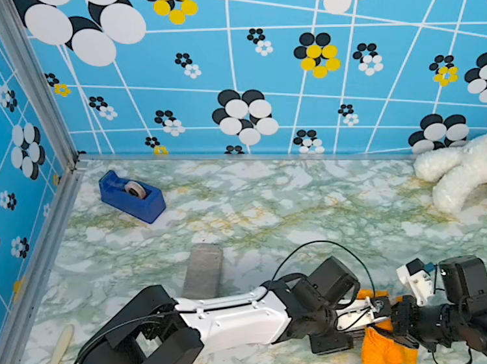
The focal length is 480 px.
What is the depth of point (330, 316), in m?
0.773
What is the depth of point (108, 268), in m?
1.022
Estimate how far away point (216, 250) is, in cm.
101.8
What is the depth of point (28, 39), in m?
1.007
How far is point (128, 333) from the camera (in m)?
0.501
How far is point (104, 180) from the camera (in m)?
1.105
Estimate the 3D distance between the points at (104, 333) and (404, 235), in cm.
74.2
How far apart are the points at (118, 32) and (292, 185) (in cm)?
51.9
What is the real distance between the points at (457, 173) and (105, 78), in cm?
83.4
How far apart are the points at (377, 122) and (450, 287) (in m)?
0.573
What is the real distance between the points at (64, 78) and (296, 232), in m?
0.631
